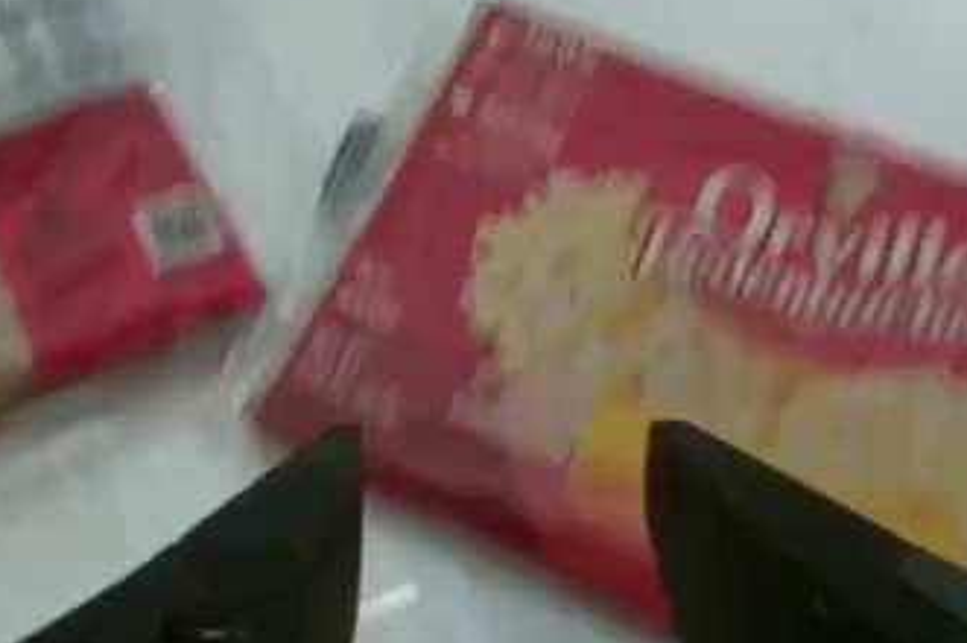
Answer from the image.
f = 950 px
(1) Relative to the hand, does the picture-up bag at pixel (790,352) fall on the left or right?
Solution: right
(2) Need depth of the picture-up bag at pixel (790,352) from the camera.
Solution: around 14.8 cm
